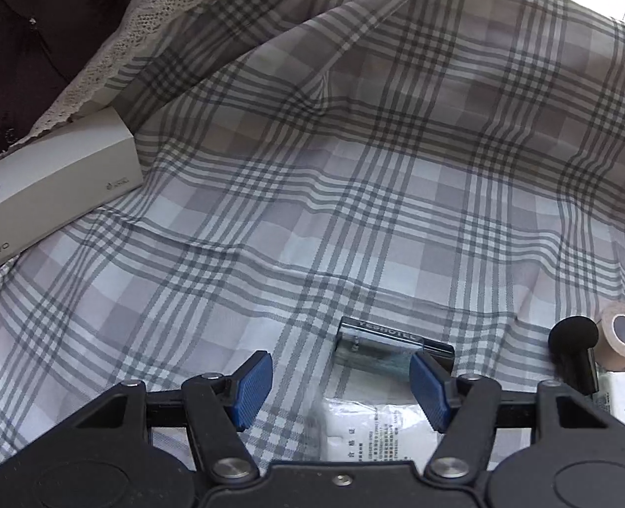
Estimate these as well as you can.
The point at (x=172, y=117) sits 12 in from the camera.
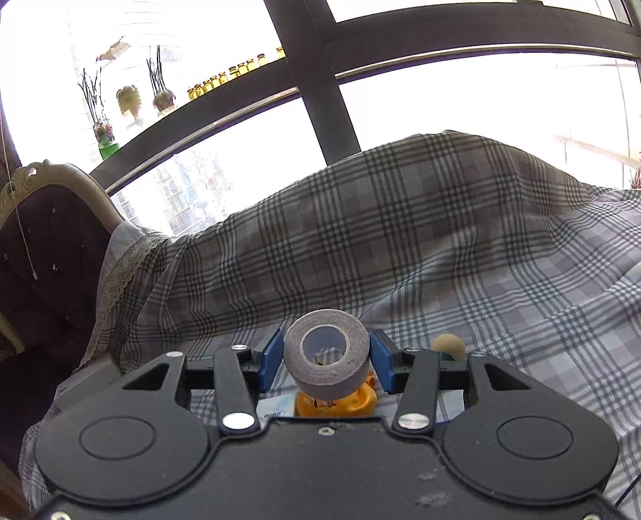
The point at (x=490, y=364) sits 3 in from the camera.
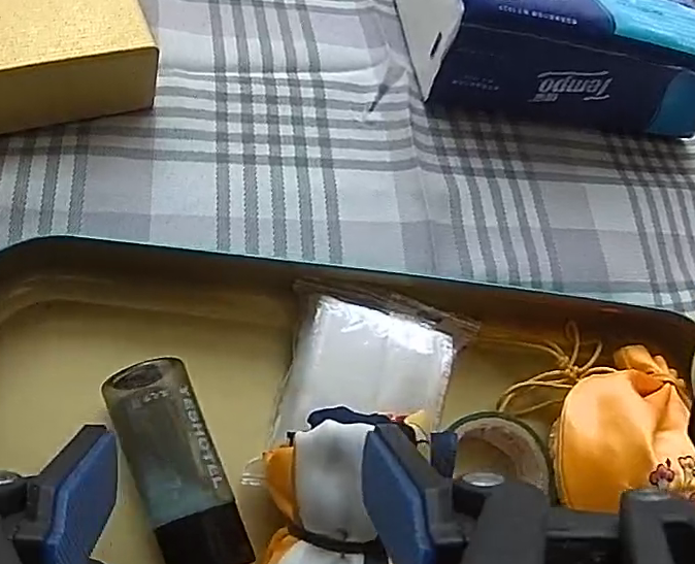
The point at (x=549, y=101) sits 14 in from the camera.
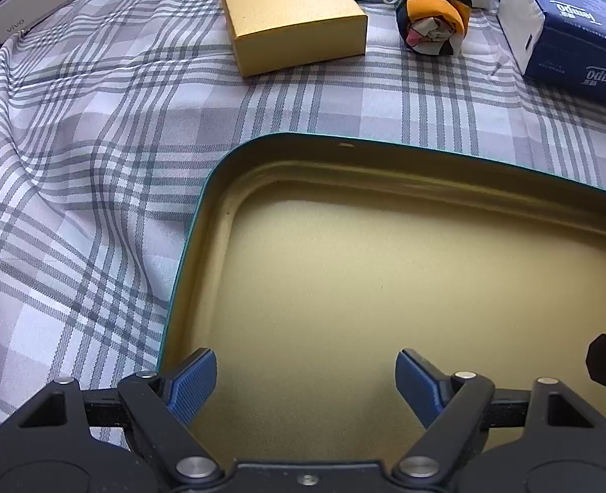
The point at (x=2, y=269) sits 6 in from the camera.
